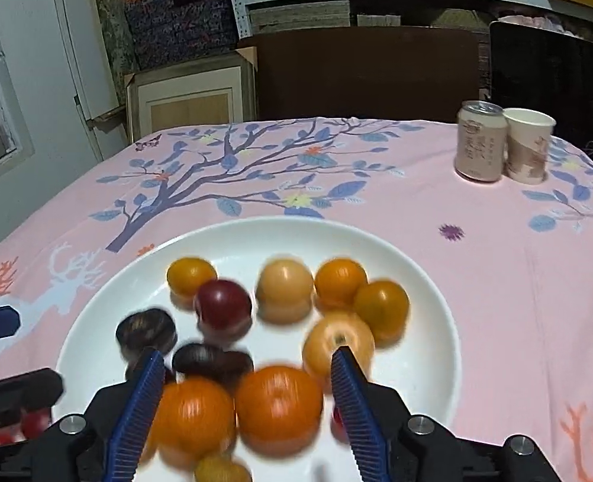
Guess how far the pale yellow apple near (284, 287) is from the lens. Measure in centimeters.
Maybe 23.3 cm.
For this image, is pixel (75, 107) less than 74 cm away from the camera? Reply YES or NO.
NO.
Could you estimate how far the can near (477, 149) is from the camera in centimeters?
Close to 39.1 cm.
